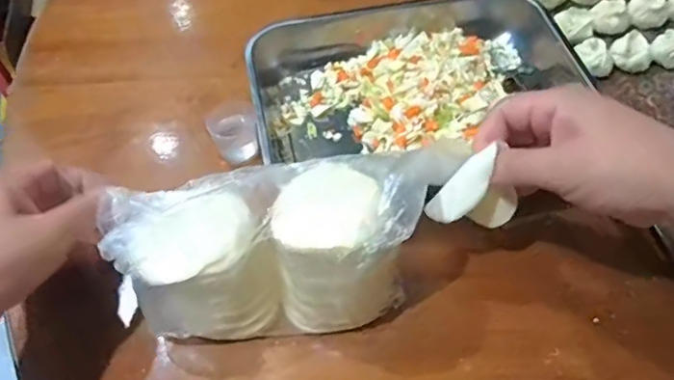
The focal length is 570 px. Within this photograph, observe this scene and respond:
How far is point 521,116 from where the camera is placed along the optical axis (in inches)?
12.67

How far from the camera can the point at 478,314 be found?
0.367 meters

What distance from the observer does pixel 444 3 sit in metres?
0.509

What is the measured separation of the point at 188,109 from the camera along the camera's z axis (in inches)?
18.85

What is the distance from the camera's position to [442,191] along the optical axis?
1.134 feet

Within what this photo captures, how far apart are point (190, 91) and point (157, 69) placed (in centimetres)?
4.3

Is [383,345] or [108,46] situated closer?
[383,345]

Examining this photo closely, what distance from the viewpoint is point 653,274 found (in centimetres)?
38.0

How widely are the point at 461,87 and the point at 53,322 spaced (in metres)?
0.331

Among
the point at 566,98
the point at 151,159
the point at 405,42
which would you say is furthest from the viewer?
the point at 405,42

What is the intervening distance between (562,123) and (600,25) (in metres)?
0.248

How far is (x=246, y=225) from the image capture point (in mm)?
319

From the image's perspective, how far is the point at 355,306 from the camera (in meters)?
0.337

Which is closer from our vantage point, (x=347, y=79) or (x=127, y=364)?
(x=127, y=364)

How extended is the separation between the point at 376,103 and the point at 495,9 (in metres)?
0.142

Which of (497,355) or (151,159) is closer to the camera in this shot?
(497,355)

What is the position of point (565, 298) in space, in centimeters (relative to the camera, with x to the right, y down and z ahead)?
(15.0, 7.1, 37.2)

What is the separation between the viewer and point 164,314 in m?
0.330

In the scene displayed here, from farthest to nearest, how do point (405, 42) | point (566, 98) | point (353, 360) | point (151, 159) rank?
point (405, 42) → point (151, 159) → point (353, 360) → point (566, 98)

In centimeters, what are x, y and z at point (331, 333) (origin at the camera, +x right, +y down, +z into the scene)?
(-0.3, 9.0, 35.8)

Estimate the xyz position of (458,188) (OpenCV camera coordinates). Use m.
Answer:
(0.072, -0.001, 0.338)

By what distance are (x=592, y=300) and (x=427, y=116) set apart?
17.4 centimetres
